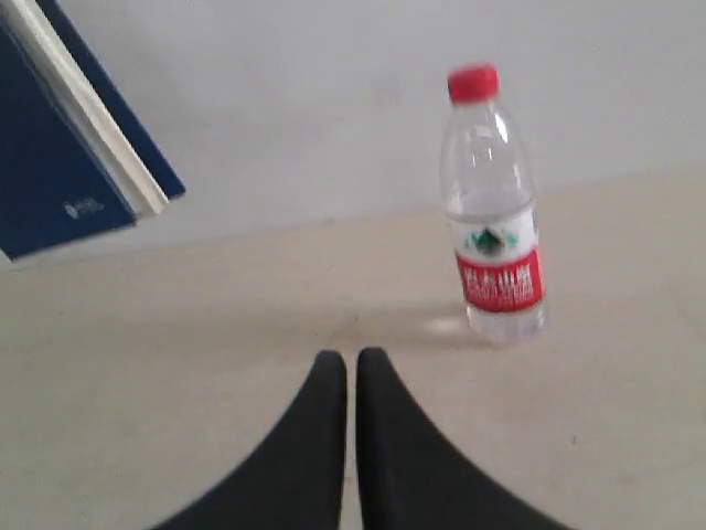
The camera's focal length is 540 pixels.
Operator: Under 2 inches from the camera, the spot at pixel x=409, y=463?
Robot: nope
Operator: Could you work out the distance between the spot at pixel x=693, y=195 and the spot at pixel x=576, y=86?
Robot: around 6.4 inches
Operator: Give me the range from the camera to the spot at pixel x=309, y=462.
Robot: around 3.0 inches
